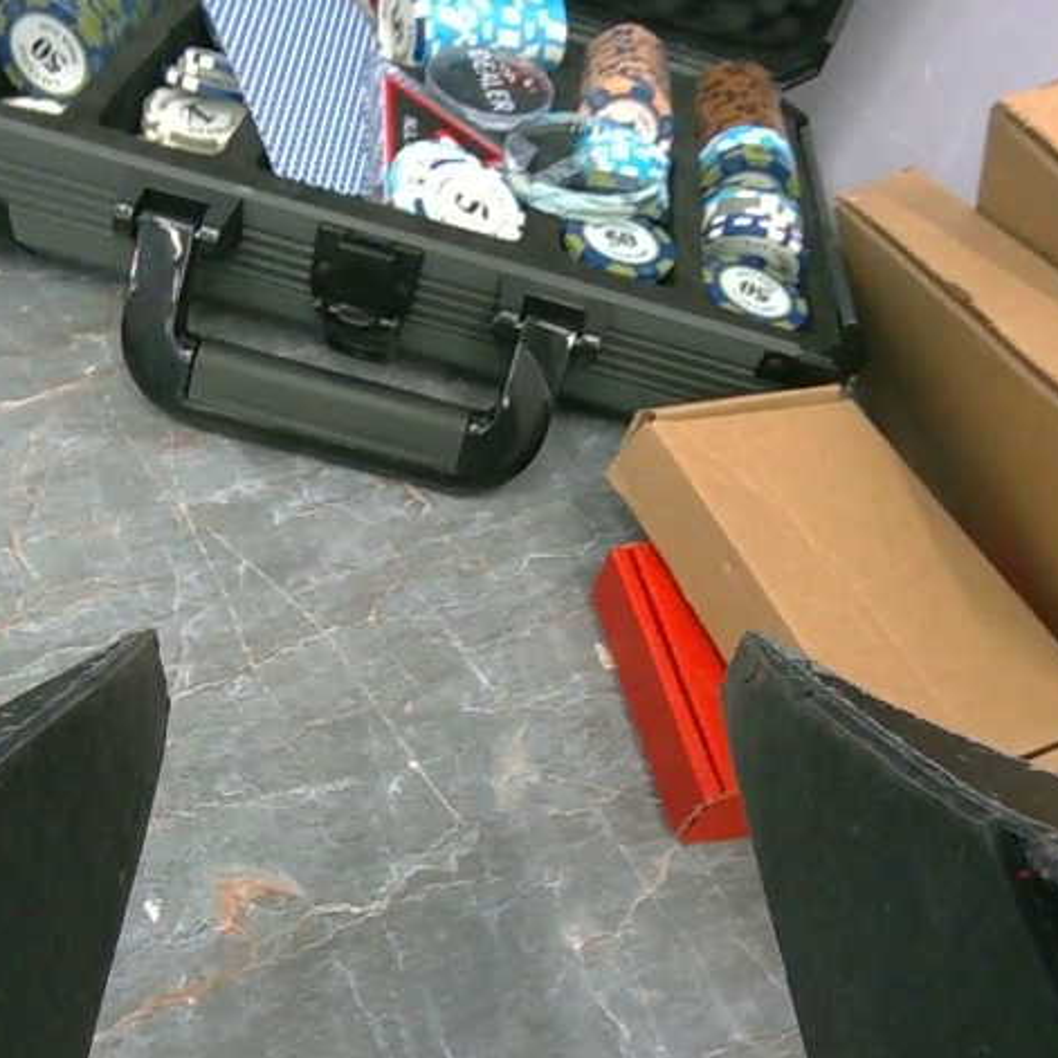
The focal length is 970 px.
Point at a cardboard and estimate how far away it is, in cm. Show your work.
Location: (666, 661)
Edge pixels: (629, 544), (727, 838)
Apparent size = √((727 - 629)² + (838 - 544)²) = 310 px
Real size ≈ 8.6 cm
Distance = focal length · real size / apparent size = 970 · 8.6 / 310 = 26.9 cm
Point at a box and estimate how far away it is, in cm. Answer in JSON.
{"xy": [818, 555], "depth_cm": 26.4}
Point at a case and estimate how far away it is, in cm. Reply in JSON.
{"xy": [414, 290], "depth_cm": 31.0}
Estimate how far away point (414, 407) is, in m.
0.30
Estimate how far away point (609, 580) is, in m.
0.29
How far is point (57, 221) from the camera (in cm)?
31.5
